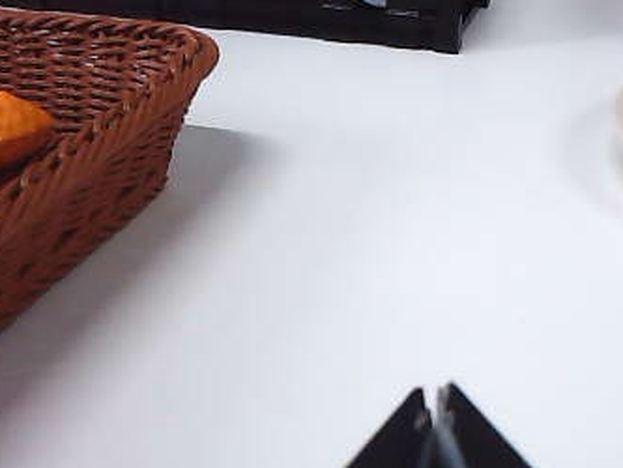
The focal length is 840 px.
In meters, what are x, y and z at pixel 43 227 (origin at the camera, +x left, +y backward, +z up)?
(0.095, -0.323, 0.002)

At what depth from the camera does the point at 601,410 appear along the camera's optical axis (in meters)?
0.274

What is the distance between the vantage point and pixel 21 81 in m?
0.448

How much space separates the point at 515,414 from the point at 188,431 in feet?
0.354

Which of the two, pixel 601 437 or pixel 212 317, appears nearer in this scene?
pixel 601 437

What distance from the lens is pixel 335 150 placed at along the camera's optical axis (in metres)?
0.455

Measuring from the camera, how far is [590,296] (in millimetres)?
329

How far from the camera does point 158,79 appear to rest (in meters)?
0.364

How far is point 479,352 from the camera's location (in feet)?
1.002

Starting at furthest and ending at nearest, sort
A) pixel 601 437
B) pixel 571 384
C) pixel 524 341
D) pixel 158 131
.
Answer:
pixel 158 131 > pixel 524 341 > pixel 571 384 > pixel 601 437

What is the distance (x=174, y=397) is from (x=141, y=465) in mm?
30

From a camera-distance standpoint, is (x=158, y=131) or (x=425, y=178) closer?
(x=158, y=131)

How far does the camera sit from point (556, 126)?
46.9 cm

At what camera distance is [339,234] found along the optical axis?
0.382m

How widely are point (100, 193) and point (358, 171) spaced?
0.441 ft

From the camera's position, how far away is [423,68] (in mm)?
552

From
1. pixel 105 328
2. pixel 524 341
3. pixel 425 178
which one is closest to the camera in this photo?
pixel 524 341

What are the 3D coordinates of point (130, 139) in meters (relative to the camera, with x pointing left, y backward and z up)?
(0.068, -0.338, 0.036)

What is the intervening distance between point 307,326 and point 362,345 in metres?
0.024

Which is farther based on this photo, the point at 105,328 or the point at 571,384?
the point at 105,328

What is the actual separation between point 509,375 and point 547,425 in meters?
0.027

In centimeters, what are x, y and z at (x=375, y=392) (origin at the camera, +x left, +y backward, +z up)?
(-2.2, -29.2, -5.5)

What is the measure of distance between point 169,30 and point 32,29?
0.241ft
